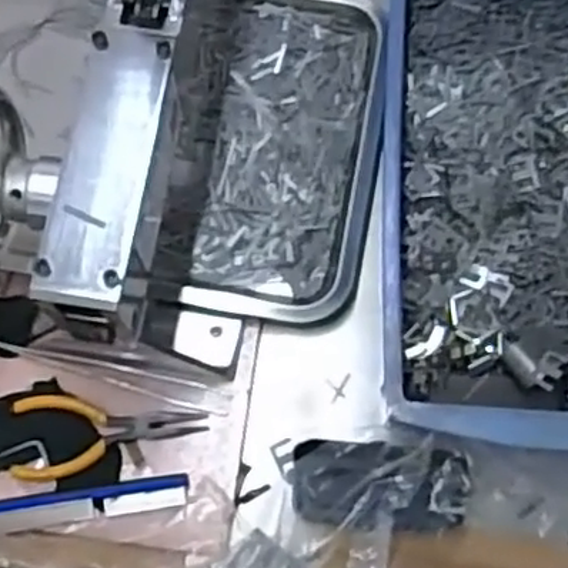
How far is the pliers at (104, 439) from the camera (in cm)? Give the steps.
Opposite edges: (17, 415), (208, 416)
Physical size across the view ≈ 12.4 cm
Size in the image = √((208 − 17)² + (416 − 415)²) = 191 px
Focal length ≈ 880 px
Distance from the camera = focal length × physical size ÷ size in the image = 880 × 12.4 ÷ 191 = 57.1 cm
